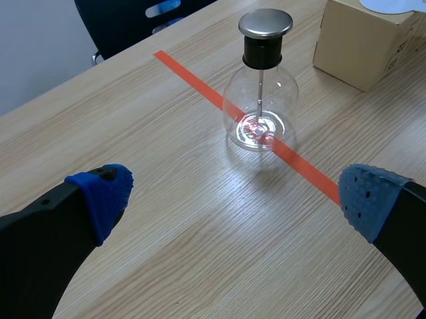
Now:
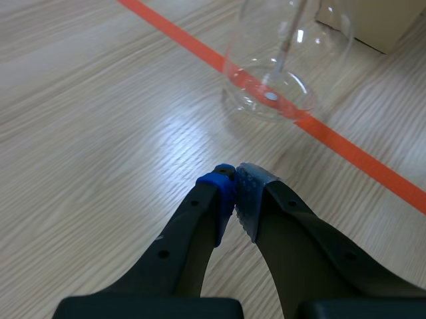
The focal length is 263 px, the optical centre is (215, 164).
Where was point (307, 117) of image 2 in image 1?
[282, 146]
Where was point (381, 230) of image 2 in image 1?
[317, 227]
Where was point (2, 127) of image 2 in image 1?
[102, 154]
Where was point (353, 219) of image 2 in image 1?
[298, 218]
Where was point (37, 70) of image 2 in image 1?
[121, 120]
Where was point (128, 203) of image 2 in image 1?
[161, 199]
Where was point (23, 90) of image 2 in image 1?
[113, 133]
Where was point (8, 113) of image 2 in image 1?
[106, 147]
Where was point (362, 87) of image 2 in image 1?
[334, 121]
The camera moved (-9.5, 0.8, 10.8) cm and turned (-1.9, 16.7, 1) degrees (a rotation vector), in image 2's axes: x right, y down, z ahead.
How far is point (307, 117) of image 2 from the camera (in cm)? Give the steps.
In image 1: (282, 146)
Lens distortion: small
Corrected for the turn = (282, 146) rotated by (1.9, -16.7, -1) degrees = (204, 137)
Disparity in x = 204 - 307 = -103 px
Pixels from centre = 204 - 215 = -11 px
Depth = (focal length * move right - pixels from centre * move ahead) / disparity = (263 * (-9.5) - (-11) * 10.8) / (-103) = (-2498.5 - (-118.8)) / (-103) = -2379.7 / (-103) = 23.1 cm
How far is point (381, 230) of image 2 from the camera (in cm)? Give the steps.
In image 1: (317, 227)
Lens distortion: small
Corrected for the turn = (317, 227) rotated by (1.9, -16.7, -1) degrees = (236, 213)
Disparity in x = 236 - 381 = -145 px
Pixels from centre = 236 - 215 = 21 px
Depth = (focal length * move right - pixels from centre * move ahead) / disparity = (263 * (-9.5) - 21 * 10.8) / (-145) = (-2498.5 - 226.8) / (-145) = -2725.3 / (-145) = 18.8 cm
